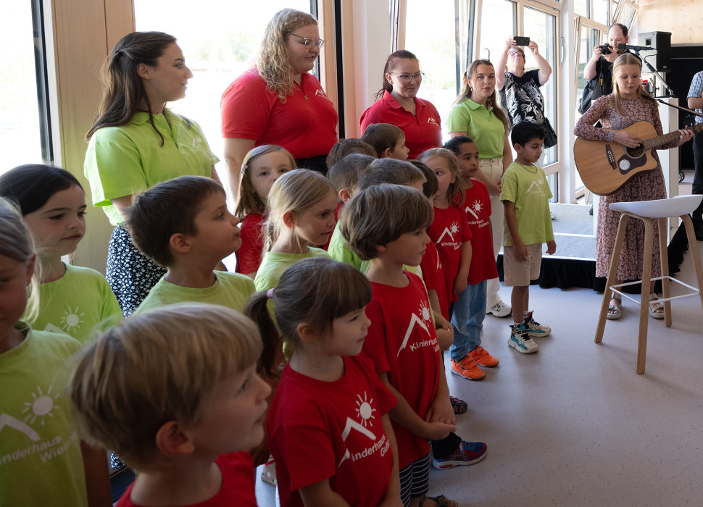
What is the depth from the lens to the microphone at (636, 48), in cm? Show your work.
Edges: (617, 45), (654, 49)
Physical span parallel to the image plane ≈ 30.5 cm
Span in pixels = √((654 − 617)² + (49 − 45)²) = 37 px
Focal length ≈ 620 px
Depth = focal length × physical span ÷ span in pixels = 620 × 30.5 ÷ 37 = 511.1 cm
